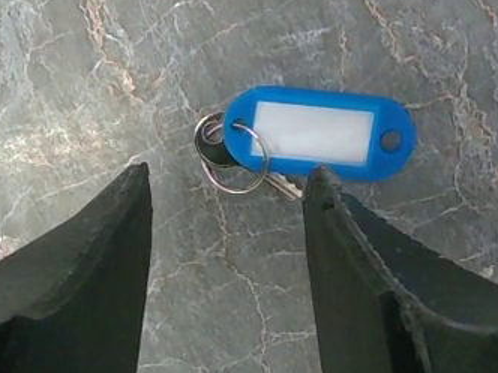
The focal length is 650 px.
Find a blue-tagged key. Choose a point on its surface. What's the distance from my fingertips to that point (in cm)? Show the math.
Where the fingertips would meet: at (227, 177), depth ~ 15.0 cm
Blue-tagged key: at (341, 131), depth ~ 15.8 cm
Ahead = object depth - fingertip depth = 15.8 - 15.0 = 0.8 cm
Right of the fingertips ~ 2.8 cm
Down from the fingertips ~ -1.0 cm
Straight-line distance = sqrt(ahead**2 + right**2 + down**2) = sqrt(0.8**2 + 2.8**2 + (-1.0)**2) = 3.1 cm
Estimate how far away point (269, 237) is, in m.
0.17
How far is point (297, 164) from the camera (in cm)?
16.1
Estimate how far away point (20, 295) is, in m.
0.08
